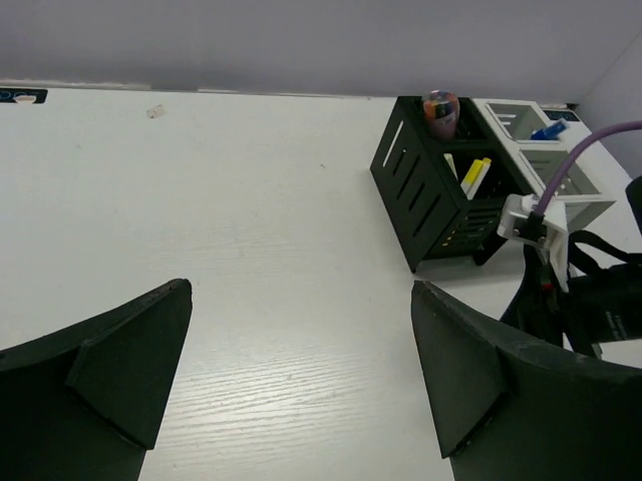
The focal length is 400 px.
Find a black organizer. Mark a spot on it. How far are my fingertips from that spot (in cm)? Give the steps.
Where the fingertips would meet: at (299, 288), depth ≈ 14.9 cm
Black organizer: at (437, 224), depth ≈ 43.9 cm
Ahead = object depth - fingertip depth = 43.9 - 14.9 = 29.0 cm
Right of the fingertips ≈ 14.4 cm
Down from the fingertips ≈ -3.8 cm
Straight-line distance = sqrt(ahead^2 + right^2 + down^2) = sqrt(29.0^2 + 14.4^2 + (-3.8)^2) = 32.6 cm
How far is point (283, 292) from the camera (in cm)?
45.6
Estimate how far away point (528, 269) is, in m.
0.344
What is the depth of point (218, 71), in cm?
65.9
